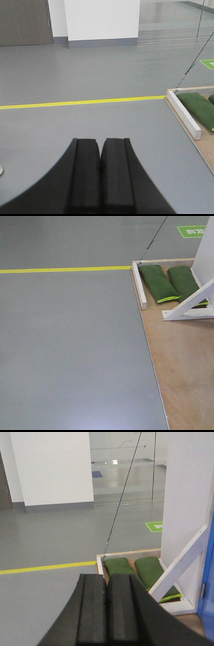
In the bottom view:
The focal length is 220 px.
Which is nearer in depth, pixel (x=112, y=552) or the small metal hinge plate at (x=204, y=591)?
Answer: small metal hinge plate at (x=204, y=591)
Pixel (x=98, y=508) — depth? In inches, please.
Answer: 125.9
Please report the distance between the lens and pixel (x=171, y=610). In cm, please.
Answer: 132.4
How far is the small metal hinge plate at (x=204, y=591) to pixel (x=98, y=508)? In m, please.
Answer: 2.208
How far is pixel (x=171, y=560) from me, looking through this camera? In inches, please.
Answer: 63.4
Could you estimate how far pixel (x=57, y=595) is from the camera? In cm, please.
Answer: 157.3
